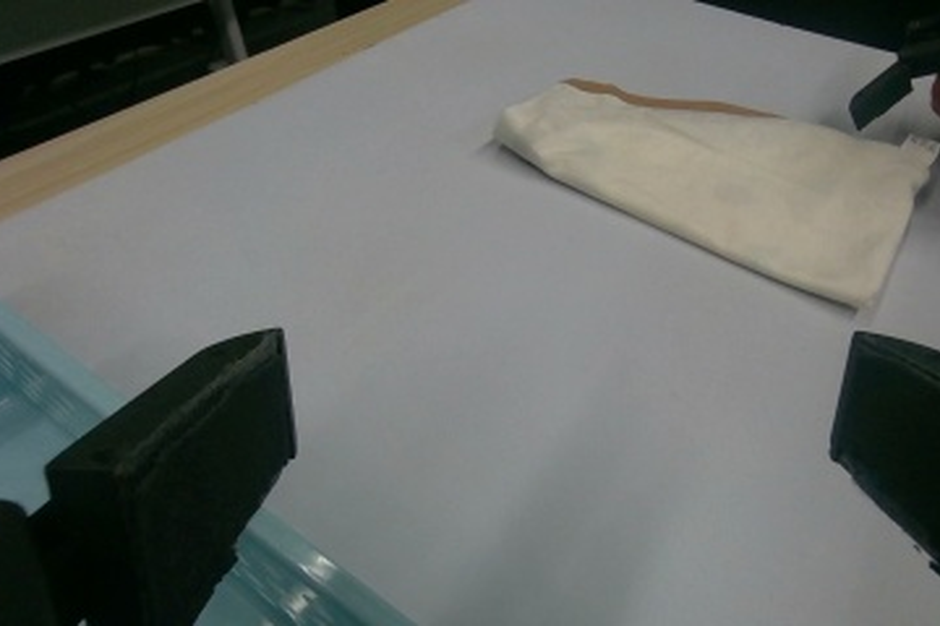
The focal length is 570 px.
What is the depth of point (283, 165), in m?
0.340
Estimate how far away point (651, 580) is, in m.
0.194
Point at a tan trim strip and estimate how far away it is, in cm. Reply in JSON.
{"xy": [9, 186], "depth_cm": 34.4}
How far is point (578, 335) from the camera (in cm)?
26.4
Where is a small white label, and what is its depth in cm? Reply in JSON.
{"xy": [925, 149], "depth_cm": 34.0}
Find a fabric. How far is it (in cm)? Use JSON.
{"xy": [787, 194], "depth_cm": 33.5}
